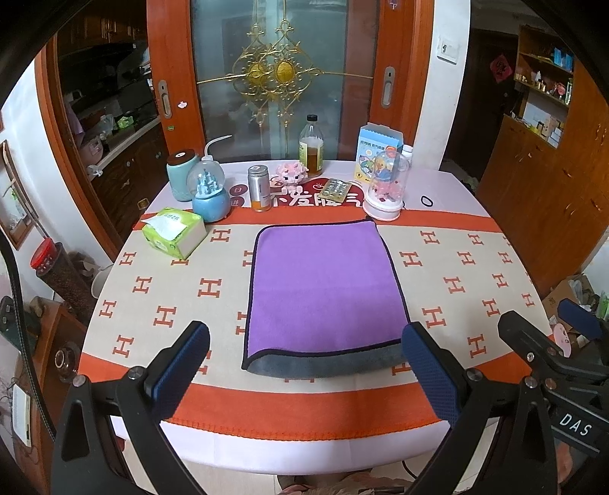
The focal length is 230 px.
Input: From this vantage point, how far off is the can at x=259, y=189?
Output: About 54.4 cm
Input: Given the spot at x=104, y=271 and the domed toy at x=385, y=190, return the one farther from the camera.
Output: The spot at x=104, y=271
Input: What is the distance between the camera and the purple towel at x=324, y=289?
Output: About 43.3 cm
Input: I need to know: is the bottle at x=310, y=147 nearer the camera than the table at x=476, y=274 is?
Output: No
Input: closer one? the snow globe at x=209, y=198 / the tissue pack at x=173, y=232
Output: The tissue pack
Input: The spot at x=203, y=81 or the spot at x=285, y=349: which one is nearer the camera?
Output: The spot at x=285, y=349
Input: Guess how far the spot at x=415, y=396 is from the lens.
Output: About 29.9 cm
